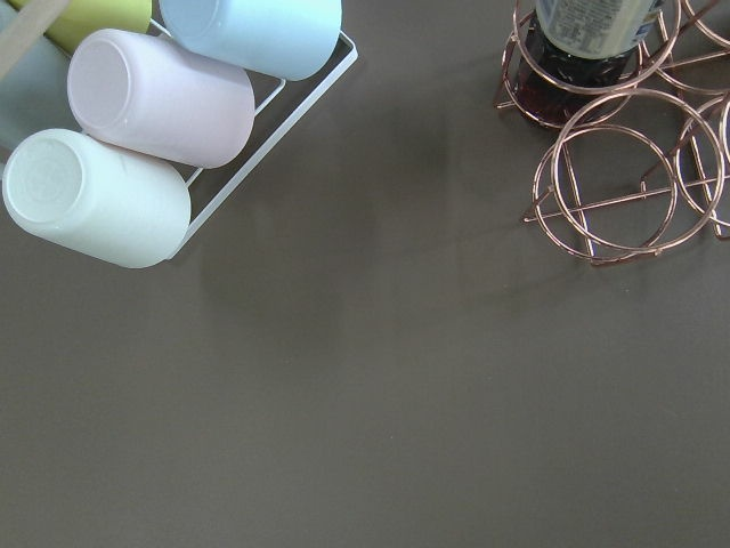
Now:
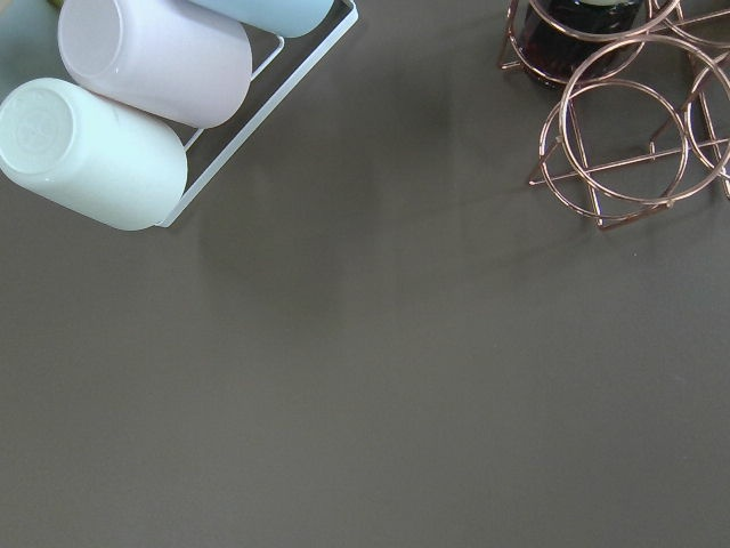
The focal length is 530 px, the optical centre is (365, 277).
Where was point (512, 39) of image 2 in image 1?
[507, 84]
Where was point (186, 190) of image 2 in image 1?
[188, 226]
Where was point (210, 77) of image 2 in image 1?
[214, 123]
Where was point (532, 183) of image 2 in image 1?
[526, 220]
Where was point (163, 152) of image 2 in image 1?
[167, 194]
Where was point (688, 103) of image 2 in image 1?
[677, 149]
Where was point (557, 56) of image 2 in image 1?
[551, 100]
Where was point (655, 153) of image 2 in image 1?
[646, 192]
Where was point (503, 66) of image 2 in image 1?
[498, 106]
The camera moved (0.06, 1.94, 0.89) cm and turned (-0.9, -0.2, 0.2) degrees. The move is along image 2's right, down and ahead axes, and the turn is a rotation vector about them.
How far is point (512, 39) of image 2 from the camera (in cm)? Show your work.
Same point in image 1: (507, 84)
Lens distortion: small
Corrected for the turn = (507, 84) rotated by (0.9, 0.2, -0.2) degrees = (509, 74)
Parallax in y = 74 - 39 = 35 px
Pixels from centre = 74 - 277 = -203 px
Depth = (focal length × move down - pixels from centre × move ahead) / parallax = (530 × 1.94 - (-203) × 0.89) / 35 = (1028.2 - (-180.67)) / 35 = 1208.87 / 35 = 34.5 cm
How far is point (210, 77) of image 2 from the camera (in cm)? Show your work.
Same point in image 1: (214, 123)
Lens distortion: small
Corrected for the turn = (214, 123) rotated by (0.9, 0.2, -0.2) degrees = (215, 115)
Parallax in y = 115 - 77 = 38 px
Pixels from centre = 115 - 277 = -162 px
Depth = (focal length × move down - pixels from centre × move ahead) / parallax = (530 × 1.94 - (-162) × 0.89) / 38 = (1028.2 - (-144.18)) / 38 = 1172.38 / 38 = 30.9 cm
